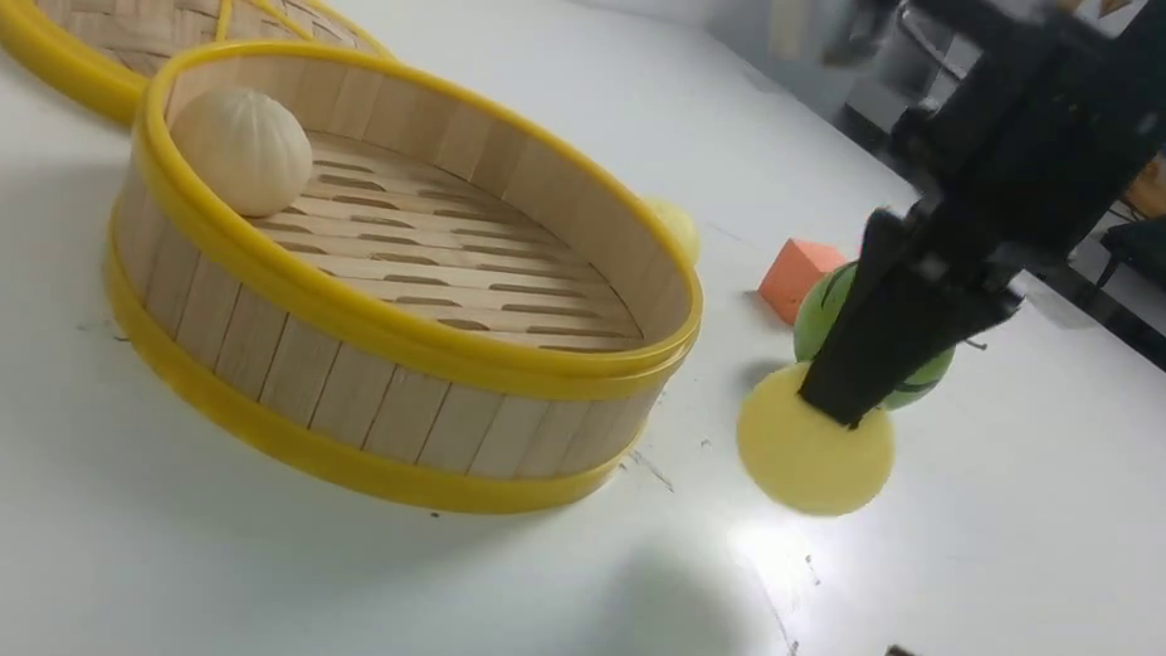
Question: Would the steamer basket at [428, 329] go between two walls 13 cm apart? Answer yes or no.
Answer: No.

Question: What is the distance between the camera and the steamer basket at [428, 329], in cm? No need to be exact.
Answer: 35

